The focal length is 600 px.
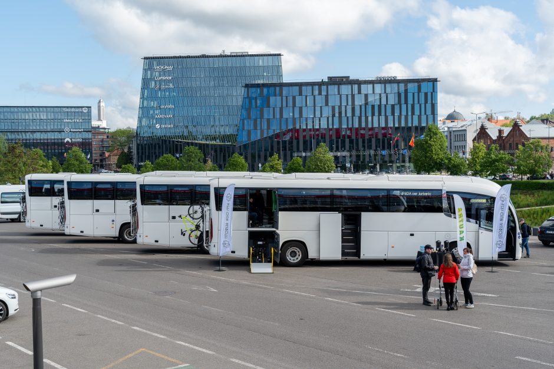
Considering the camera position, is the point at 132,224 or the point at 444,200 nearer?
the point at 444,200

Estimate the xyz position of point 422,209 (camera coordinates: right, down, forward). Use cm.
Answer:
(575, 98, 2394)

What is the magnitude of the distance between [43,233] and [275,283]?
24.0m

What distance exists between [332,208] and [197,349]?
12.6 metres

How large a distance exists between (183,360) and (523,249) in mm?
22654

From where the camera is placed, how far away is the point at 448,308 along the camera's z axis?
16031 mm

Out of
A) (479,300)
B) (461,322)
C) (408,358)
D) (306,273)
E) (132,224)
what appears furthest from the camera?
(132,224)

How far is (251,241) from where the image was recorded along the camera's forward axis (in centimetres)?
2361

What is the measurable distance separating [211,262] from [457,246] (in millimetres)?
10015

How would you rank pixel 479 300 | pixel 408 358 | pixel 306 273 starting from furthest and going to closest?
pixel 306 273, pixel 479 300, pixel 408 358

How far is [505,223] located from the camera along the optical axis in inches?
899

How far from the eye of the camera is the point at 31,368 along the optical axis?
1080 centimetres

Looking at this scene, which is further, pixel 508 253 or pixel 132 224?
pixel 132 224

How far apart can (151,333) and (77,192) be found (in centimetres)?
2026

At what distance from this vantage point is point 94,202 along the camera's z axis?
31516mm

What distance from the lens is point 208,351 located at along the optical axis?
11781mm

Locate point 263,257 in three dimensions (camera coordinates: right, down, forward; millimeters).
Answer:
(-518, 2856, 23641)

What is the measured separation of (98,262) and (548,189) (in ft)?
178

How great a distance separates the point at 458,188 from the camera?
24281mm

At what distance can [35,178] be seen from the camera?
35.2 metres

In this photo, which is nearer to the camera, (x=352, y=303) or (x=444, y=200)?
(x=352, y=303)

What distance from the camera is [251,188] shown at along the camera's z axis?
932 inches

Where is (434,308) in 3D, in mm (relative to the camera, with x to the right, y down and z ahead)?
(4252, 3367, 16375)
